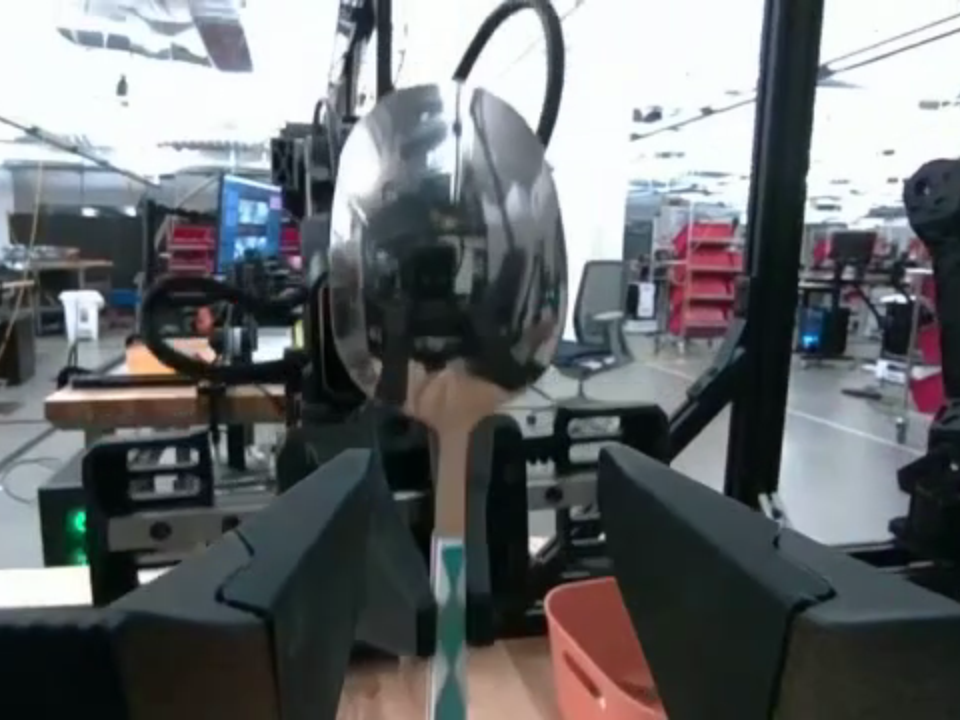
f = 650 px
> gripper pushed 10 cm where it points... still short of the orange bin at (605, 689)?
Yes.
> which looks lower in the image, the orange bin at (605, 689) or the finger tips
The orange bin at (605, 689).
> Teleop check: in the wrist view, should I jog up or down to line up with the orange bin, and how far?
23.9 cm down.
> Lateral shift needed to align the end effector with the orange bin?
8.5 cm to the right.
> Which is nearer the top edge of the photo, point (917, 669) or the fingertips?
The fingertips.
